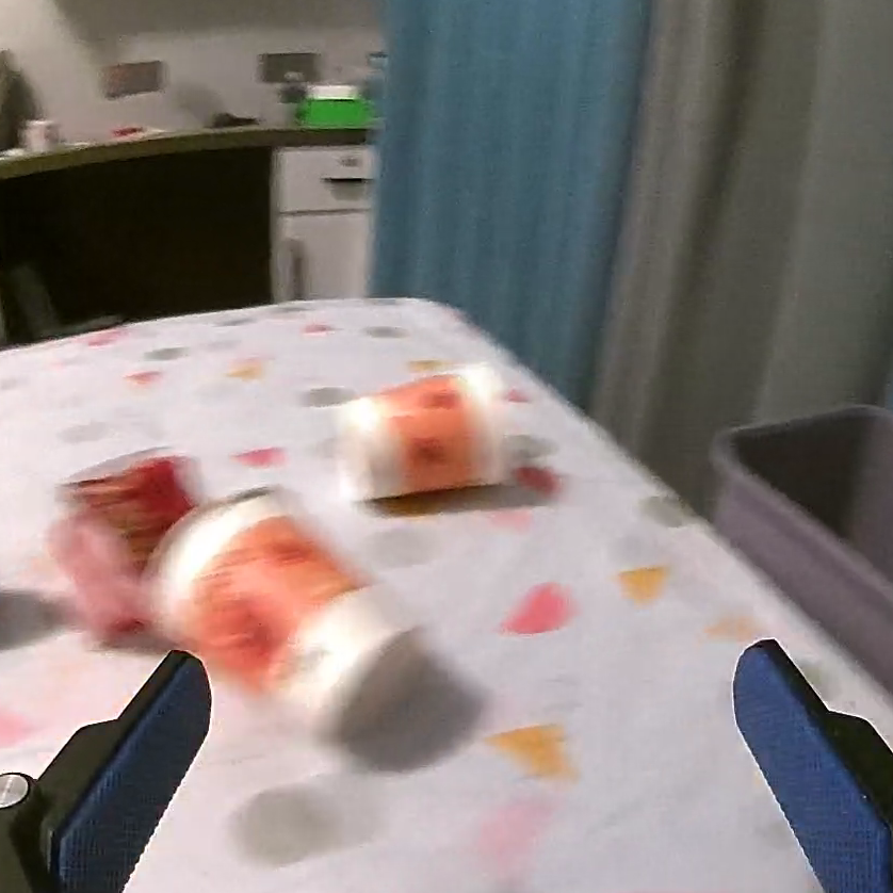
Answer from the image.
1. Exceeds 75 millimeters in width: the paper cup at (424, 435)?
no
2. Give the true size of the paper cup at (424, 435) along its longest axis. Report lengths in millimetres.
87 millimeters
